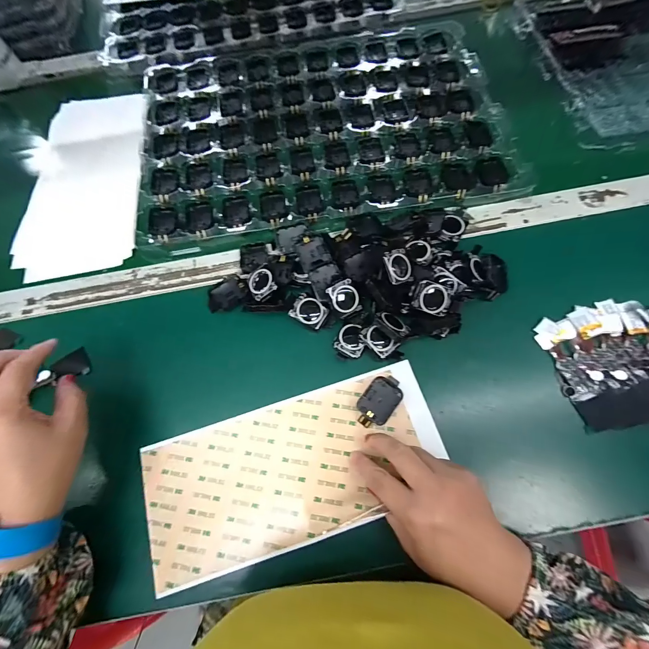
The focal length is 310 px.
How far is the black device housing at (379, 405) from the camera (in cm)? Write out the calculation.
Opposite edges: (395, 379), (361, 425)
Physical span: about 5.6 cm
Apparent span = sqrt((395 - 361)^2 + (425 - 379)^2) = 57 px
Depth = focal length * physical span / apparent span = 310 * 5.6 / 57 = 30.5 cm
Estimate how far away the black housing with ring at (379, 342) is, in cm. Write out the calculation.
Opposite edges: (363, 330), (393, 353)
Physical span: about 3.9 cm
Apparent span = sqrt((393 - 363)^2 + (353 - 330)^2) = 38 px
Depth = focal length * physical span / apparent span = 310 * 3.9 / 38 = 31.8 cm
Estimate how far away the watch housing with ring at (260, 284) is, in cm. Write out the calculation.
Opposite edges: (254, 270), (267, 297)
Physical span: about 3.3 cm
Apparent span = sqrt((267 - 254)^2 + (297 - 270)^2) = 30 px
Depth = focal length * physical span / apparent span = 310 * 3.3 / 30 = 34.1 cm
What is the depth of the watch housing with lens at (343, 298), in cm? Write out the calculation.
Opposite edges: (336, 282), (351, 314)
Physical span: about 3.6 cm
Apparent span = sqrt((351 - 336)^2 + (314 - 282)^2) = 35 px
Depth = focal length * physical span / apparent span = 310 * 3.6 / 35 = 31.9 cm
